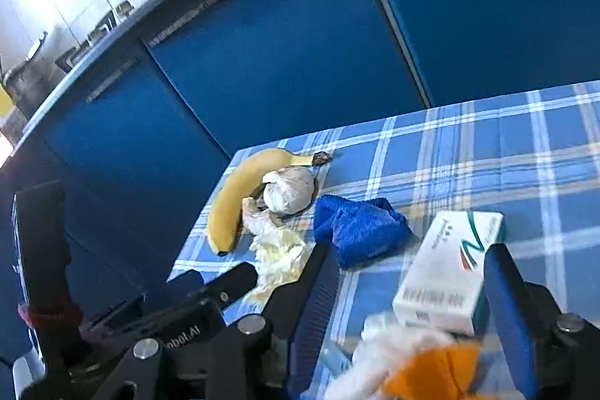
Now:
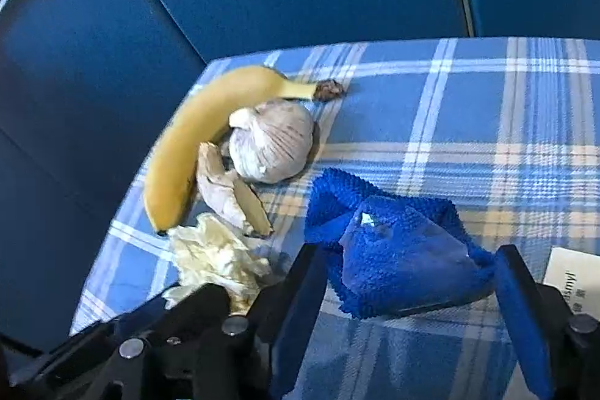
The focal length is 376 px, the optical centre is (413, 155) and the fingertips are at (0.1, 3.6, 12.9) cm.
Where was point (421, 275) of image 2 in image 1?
[371, 233]
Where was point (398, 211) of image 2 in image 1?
[360, 206]
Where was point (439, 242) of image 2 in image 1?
[381, 215]
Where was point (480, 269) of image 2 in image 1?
[401, 225]
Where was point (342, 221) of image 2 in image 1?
[332, 217]
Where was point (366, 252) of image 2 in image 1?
[344, 229]
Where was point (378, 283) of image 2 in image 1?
[350, 243]
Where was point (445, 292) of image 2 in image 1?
[384, 241]
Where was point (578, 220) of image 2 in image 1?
[460, 200]
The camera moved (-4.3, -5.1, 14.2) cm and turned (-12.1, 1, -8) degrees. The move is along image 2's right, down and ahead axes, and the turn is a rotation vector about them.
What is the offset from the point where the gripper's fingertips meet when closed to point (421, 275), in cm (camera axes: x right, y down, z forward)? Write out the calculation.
Match in image 1: (371, 233)
Lens distortion: small
Corrected for the turn = (371, 233) rotated by (12.1, -1, 8) degrees = (360, 146)
Shift in y = 146 - 275 = -129 px
Pixels from centre = 146 - 155 = -9 px
Depth = (focal length * move down - pixels from centre * move ahead) / shift = (376 * (-5.1) - (-9) * 14.2) / (-129) = (-1917.6 - (-127.8)) / (-129) = -1789.8 / (-129) = 13.9 cm
Right of the camera ~ 0.3 cm
Down from the camera ~ 4.6 cm
Offset = (right, down, depth) - fingertips = (0.3, 4.6, 13.9) - (0.1, 3.6, 12.9) = (0.2, 1.0, 1.0) cm
Would the fingertips close on that exact spot? maybe
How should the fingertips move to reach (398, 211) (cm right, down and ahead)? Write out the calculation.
Match in image 1: (360, 206)
Lens distortion: small
Corrected for the turn = (360, 206) rotated by (12.1, -1, 8) degrees = (352, 118)
Shift in y = 118 - 211 = -93 px
Pixels from centre = 118 - 155 = -37 px
Depth = (focal length * move down - pixels from centre * move ahead) / shift = (376 * (-5.1) - (-37) * 14.2) / (-93) = (-1917.6 - (-525.4)) / (-93) = -1392.2 / (-93) = 15.0 cm
Right of the camera = (x - centre x) * depth / focal length = (398 - 413) * 15.0 / 376 = -0.6 cm
Down from the camera = (y - centre y) * depth / focal length = (211 - 155) * 15.0 / 376 = 2.2 cm
Offset = (right, down, depth) - fingertips = (-0.6, 2.2, 15.0) - (0.1, 3.6, 12.9) = (-0.7, -1.4, 2.1) cm
Would the fingertips close on that exact spot? no
